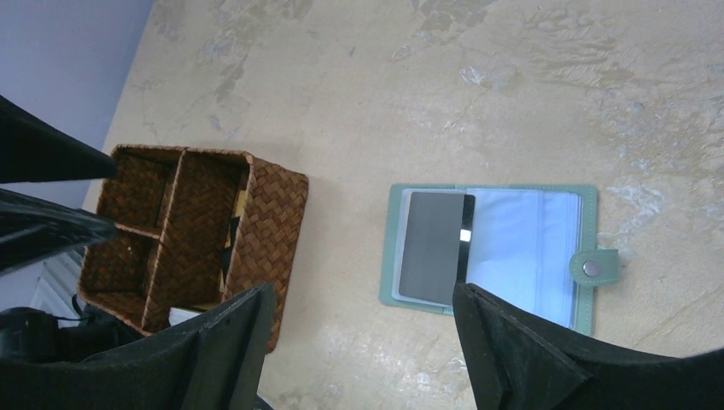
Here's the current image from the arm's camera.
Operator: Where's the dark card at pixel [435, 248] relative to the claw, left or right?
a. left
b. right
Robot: b
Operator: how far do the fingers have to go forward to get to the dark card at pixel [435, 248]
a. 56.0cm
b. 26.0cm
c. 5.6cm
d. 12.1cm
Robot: d
